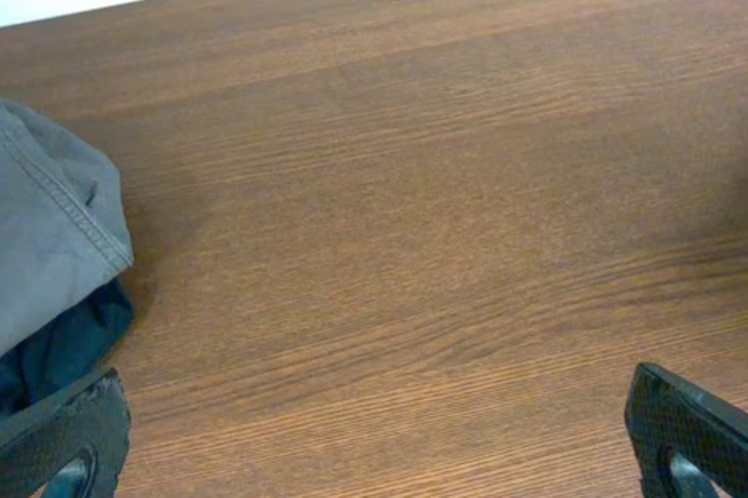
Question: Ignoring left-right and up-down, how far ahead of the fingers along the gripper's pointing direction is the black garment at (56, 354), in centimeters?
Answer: 16.9 centimeters

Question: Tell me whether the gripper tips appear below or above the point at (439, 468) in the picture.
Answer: above

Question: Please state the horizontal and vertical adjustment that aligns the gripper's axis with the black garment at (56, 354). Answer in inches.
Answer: 7.7 inches to the left, 5.6 inches down

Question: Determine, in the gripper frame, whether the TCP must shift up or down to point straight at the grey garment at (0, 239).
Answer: down

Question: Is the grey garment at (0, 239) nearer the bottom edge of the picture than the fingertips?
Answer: no

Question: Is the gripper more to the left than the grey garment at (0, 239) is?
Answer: no

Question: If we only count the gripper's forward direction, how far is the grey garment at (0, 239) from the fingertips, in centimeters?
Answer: 18.9 centimeters

